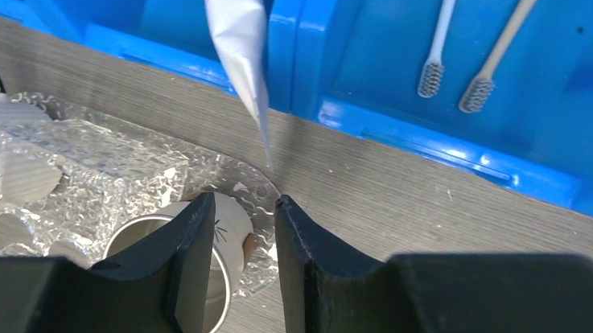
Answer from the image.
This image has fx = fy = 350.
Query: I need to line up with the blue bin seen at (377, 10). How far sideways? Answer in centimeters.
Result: 9 cm right
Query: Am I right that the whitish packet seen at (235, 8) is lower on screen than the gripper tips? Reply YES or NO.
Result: NO
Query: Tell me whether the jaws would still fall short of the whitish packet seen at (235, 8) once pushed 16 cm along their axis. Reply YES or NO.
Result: NO
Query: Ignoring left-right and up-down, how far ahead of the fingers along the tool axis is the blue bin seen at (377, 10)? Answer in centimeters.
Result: approximately 13 cm
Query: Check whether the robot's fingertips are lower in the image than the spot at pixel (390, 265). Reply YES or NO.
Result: NO
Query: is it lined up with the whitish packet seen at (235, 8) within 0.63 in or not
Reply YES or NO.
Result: NO
